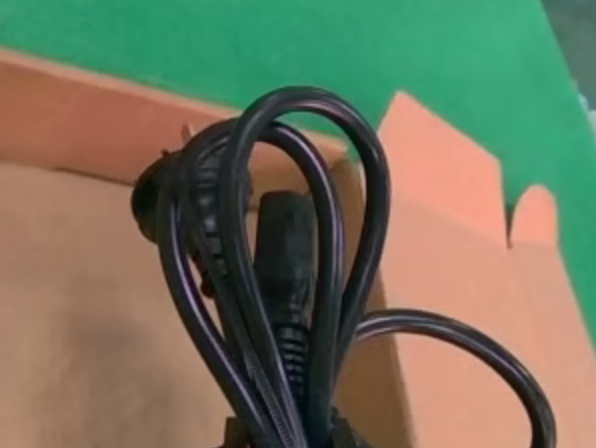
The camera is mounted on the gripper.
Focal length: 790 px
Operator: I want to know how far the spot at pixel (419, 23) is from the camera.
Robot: 54.9 centimeters
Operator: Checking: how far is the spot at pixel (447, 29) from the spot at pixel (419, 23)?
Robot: 3.0 centimeters
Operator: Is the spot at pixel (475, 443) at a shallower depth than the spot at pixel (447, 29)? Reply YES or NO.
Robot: YES
